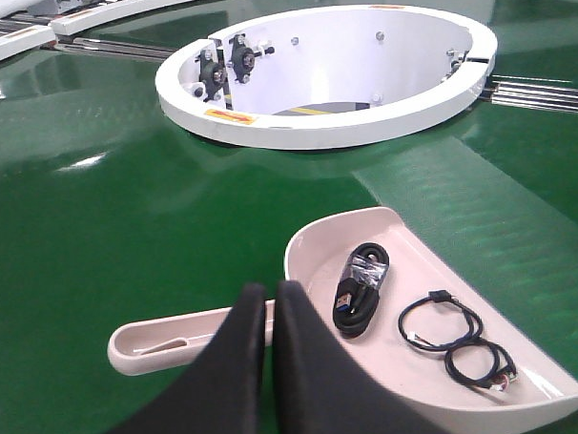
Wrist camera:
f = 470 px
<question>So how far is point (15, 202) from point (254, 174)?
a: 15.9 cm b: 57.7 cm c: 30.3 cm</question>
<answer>c</answer>
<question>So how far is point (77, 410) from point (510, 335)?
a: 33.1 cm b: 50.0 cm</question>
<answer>a</answer>
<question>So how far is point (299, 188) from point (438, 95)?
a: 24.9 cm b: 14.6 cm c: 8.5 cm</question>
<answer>a</answer>
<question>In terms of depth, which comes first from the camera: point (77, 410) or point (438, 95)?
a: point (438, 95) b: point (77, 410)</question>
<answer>b</answer>
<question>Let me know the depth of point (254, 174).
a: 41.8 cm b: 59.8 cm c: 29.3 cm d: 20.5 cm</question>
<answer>b</answer>
